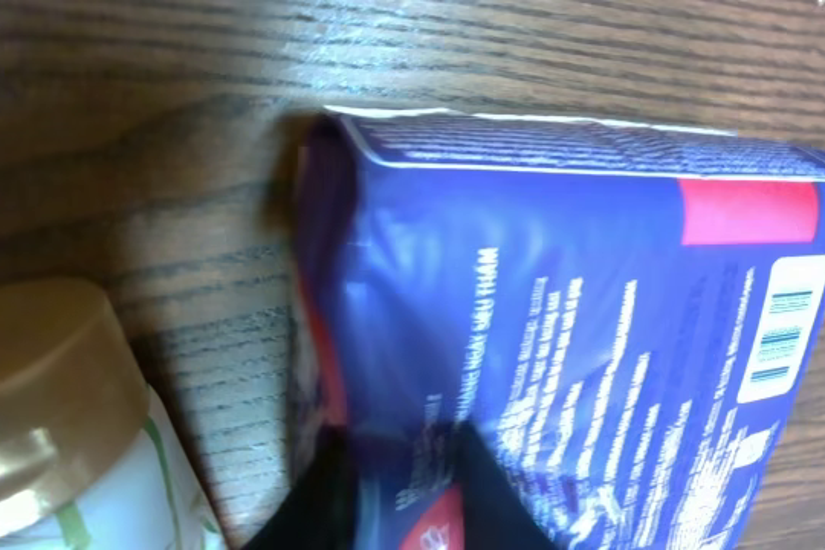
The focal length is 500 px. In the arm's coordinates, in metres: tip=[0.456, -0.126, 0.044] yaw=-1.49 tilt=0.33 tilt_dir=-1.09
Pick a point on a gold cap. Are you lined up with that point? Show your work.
Gold cap: at (26, 391)
Going straight down, the gripper lands at: (392, 452)
Gap right in the picture ≈ -0.059 m
Gap up in the picture ≈ 0.021 m
Picture right, in the arm's axes = (cos(yaw), sin(yaw)) = (cos(-1.49), sin(-1.49)) = (0.081, -0.997)
Picture up, in the arm's axes = (-sin(yaw), cos(yaw)) = (0.997, 0.081)
Move = gap right × picture right + gap up × picture up = -0.059 × (0.081, -0.997) + 0.021 × (0.997, 0.081) = (0.016, 0.061) m
New position = tip + move = (0.456, -0.126) + (0.016, 0.061) = (0.472, -0.065) m
Length of the move = √(0.016² + 0.061²) = 0.063 m
Lined up (within 0.02 m)? 0.063 ≥ 0.02, so no
